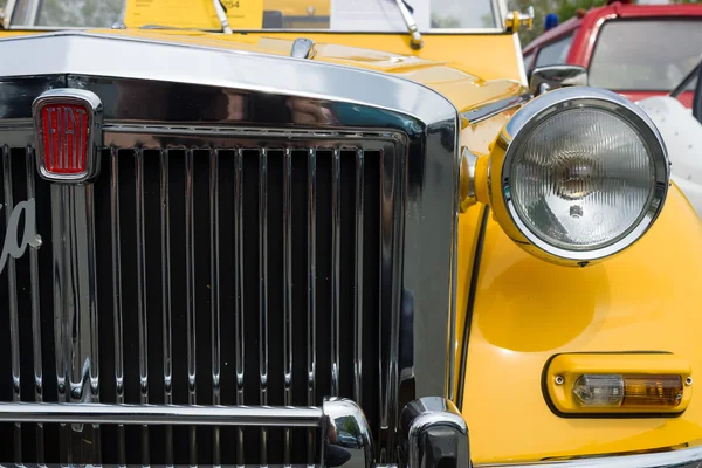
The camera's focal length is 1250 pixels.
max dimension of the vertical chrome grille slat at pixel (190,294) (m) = 0.3
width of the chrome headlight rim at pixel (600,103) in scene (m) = 0.2
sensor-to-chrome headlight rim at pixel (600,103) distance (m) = 1.3
